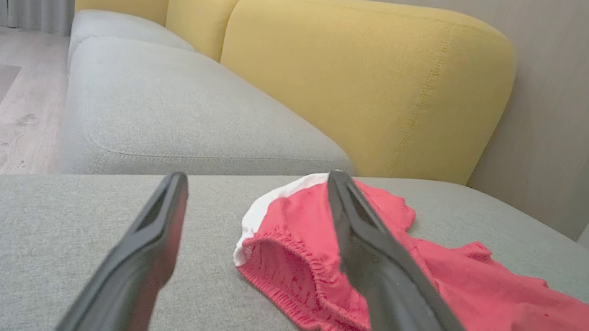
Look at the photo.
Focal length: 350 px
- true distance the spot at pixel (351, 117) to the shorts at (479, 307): 60.9 cm.
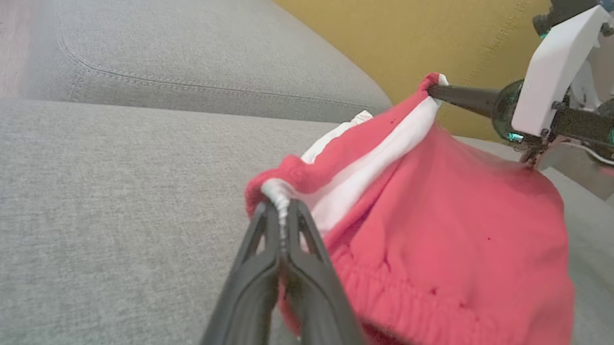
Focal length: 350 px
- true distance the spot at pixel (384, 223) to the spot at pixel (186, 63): 34.7 cm.
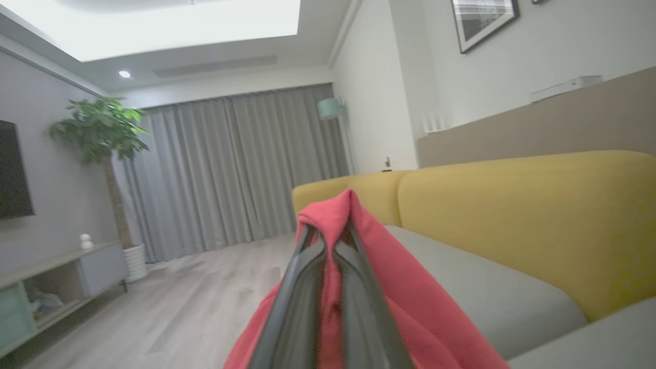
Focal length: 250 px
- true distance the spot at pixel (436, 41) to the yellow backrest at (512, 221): 158.3 cm.
